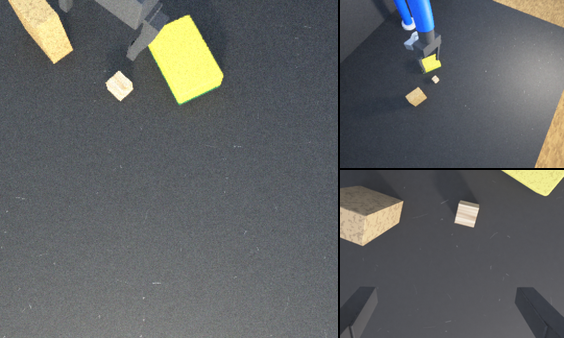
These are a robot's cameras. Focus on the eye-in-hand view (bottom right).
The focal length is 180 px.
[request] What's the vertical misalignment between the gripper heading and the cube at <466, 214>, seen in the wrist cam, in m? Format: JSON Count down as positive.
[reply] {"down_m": -0.018}
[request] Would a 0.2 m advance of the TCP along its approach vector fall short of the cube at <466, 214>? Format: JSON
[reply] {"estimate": false}
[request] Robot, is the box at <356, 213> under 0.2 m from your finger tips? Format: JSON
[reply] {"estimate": true}
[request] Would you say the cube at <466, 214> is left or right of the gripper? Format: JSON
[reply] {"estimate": "right"}
